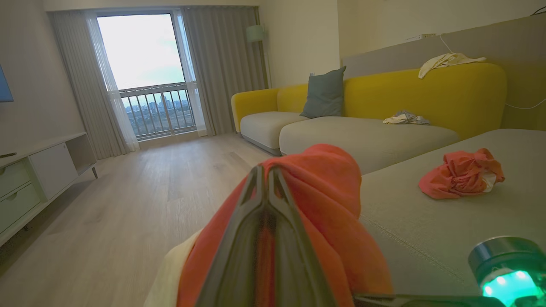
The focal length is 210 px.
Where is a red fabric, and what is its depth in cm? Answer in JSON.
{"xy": [454, 180], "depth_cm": 45.1}
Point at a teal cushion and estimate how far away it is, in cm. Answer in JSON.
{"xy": [325, 90], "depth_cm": 186.9}
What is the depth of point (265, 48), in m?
3.569
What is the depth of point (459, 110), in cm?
107.6
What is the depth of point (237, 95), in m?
2.821
